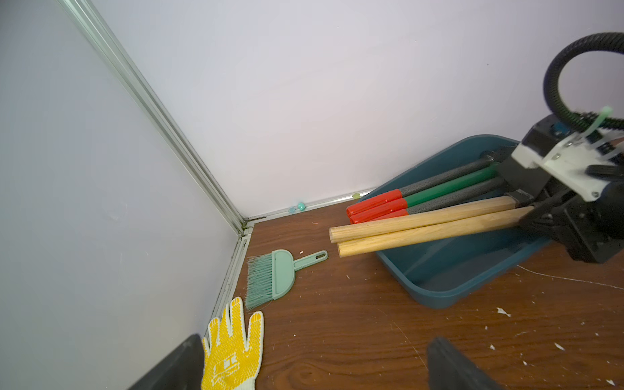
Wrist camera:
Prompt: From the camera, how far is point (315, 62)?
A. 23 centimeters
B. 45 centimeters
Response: B. 45 centimeters

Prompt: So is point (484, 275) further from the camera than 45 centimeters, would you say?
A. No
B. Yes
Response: A. No

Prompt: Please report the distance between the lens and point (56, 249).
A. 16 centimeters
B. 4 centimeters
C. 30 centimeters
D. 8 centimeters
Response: C. 30 centimeters

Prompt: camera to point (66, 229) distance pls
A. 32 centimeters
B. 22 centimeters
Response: A. 32 centimeters

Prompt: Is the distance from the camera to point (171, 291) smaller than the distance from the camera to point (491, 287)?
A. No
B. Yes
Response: A. No

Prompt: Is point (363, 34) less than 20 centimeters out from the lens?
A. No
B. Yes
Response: A. No

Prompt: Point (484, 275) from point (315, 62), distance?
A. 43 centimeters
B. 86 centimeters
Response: A. 43 centimeters

